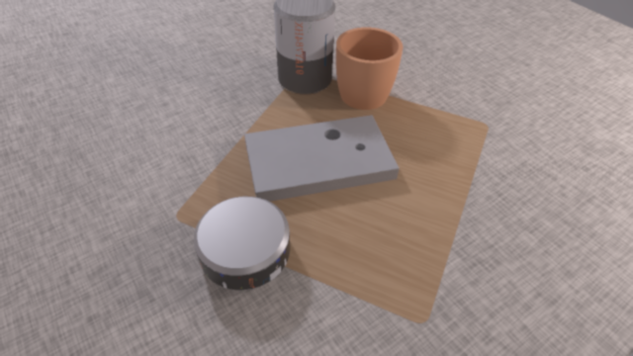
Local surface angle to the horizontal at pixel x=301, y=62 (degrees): 90
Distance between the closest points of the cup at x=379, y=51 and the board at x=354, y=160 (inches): 1
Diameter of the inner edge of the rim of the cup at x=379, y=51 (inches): 3
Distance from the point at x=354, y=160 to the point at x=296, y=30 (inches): 7
